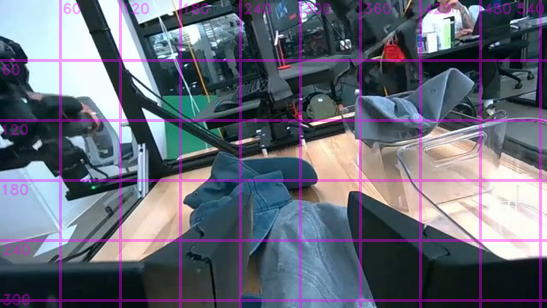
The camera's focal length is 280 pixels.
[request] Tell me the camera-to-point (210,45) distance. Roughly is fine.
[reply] 12 ft
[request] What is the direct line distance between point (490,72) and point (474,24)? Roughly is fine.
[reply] 2 ft
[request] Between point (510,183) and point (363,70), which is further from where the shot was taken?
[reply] Point (363,70)
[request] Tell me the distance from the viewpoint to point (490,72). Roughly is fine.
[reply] 9 ft
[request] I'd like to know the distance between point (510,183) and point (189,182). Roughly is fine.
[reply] 2 ft
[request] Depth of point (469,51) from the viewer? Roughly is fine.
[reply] 9 ft
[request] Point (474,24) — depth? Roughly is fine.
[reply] 8 ft
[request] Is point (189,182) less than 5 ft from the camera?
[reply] Yes
